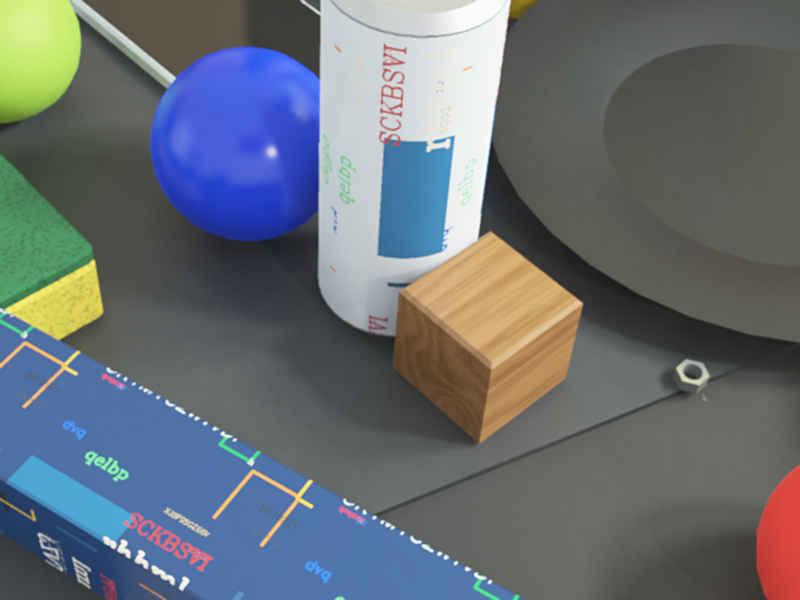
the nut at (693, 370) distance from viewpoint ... 45 cm
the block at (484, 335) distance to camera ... 41 cm
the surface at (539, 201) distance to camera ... 48 cm
